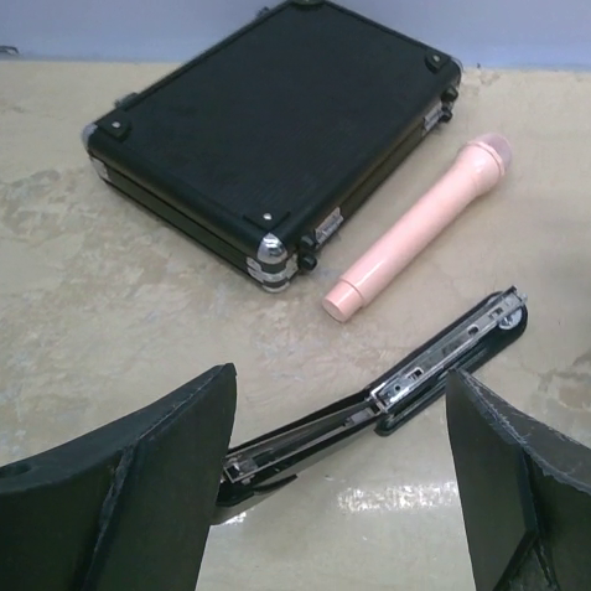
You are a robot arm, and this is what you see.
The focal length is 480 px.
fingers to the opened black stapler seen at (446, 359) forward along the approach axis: 0.115 metres
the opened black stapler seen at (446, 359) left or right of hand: right
